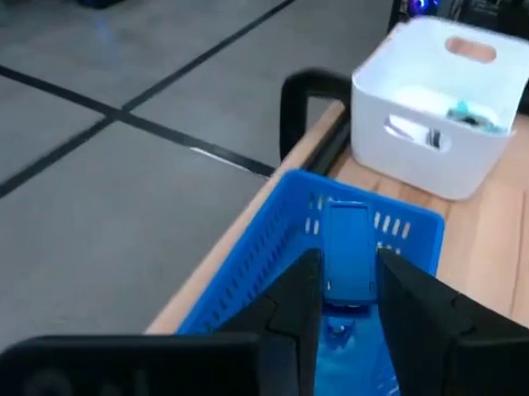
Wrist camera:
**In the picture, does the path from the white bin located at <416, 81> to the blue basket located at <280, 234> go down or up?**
down

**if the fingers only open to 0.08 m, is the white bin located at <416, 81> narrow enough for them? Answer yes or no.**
no

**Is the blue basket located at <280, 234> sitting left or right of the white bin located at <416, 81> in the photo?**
left

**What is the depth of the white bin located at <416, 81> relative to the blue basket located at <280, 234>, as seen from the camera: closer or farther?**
farther

